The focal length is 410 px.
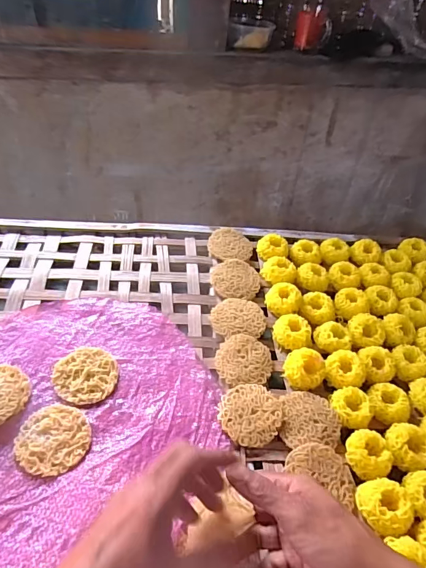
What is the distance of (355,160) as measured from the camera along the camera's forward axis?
1127 millimetres

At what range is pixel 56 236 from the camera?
65.6 centimetres

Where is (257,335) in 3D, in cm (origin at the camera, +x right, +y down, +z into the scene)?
(5.9, 6.9, 54.5)

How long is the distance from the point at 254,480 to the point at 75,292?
1.223 feet

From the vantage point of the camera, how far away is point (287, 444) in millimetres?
454

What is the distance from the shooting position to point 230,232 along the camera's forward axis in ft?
2.247

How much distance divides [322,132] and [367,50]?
0.804 feet

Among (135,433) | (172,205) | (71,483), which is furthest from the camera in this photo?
(172,205)

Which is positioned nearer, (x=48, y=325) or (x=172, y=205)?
(x=48, y=325)

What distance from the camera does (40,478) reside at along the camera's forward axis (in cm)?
40.8

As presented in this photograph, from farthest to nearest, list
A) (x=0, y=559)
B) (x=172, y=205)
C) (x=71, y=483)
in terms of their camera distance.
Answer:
(x=172, y=205)
(x=71, y=483)
(x=0, y=559)

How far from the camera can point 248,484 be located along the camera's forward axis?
1.066 ft

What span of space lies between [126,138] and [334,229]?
0.672 metres

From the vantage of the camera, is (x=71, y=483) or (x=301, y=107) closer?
(x=71, y=483)

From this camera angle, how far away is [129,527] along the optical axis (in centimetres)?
26.8

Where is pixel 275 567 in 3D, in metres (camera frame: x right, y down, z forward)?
(0.052, 0.235, 0.341)

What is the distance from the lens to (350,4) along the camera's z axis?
1007mm

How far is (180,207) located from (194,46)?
375 millimetres

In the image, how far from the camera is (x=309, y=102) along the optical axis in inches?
39.65

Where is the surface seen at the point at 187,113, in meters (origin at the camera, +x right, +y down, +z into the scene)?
(-0.059, -0.398, 0.957)

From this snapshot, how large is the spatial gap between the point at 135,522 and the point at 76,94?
865 millimetres

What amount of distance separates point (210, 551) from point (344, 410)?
0.802 ft
